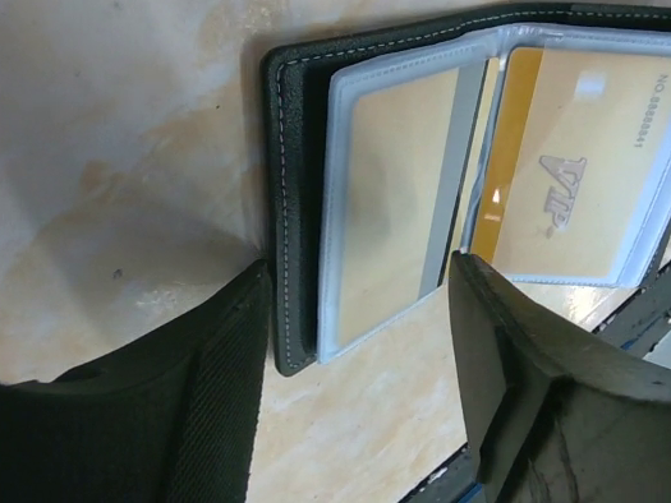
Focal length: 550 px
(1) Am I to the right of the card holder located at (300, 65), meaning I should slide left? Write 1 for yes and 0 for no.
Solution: 1
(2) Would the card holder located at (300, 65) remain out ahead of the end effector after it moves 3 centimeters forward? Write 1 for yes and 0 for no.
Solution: 0
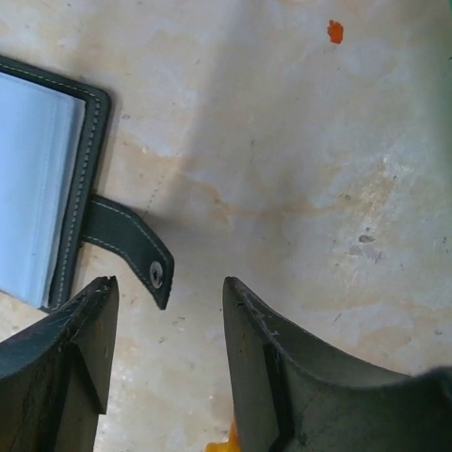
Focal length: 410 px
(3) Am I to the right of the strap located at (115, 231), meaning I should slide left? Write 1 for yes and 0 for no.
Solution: 1
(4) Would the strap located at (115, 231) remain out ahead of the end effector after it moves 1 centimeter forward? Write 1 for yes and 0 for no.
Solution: 1
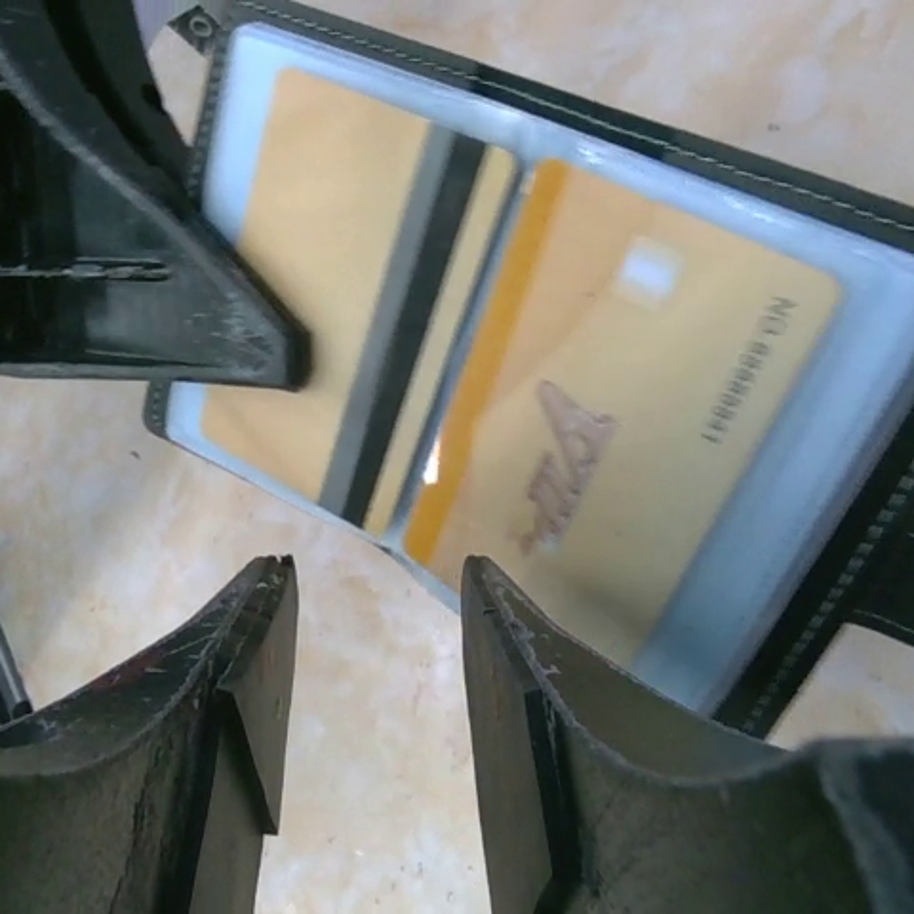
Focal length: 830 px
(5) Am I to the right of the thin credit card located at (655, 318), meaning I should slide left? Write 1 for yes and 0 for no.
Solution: 0
